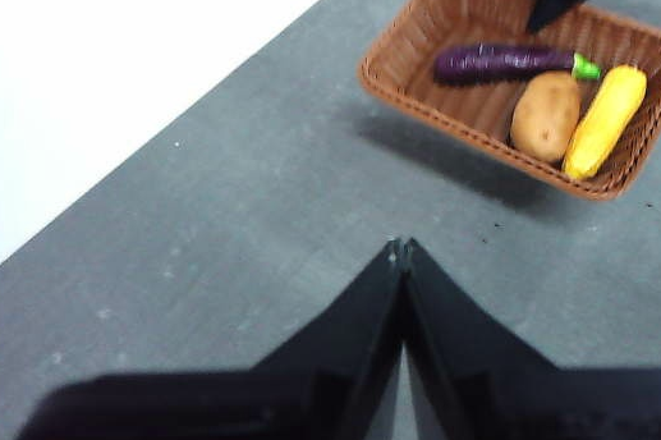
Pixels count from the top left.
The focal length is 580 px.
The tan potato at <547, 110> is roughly 6.4 cm across.
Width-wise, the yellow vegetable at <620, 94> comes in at 3.6 cm.
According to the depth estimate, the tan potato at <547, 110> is 58.9 cm from the camera.
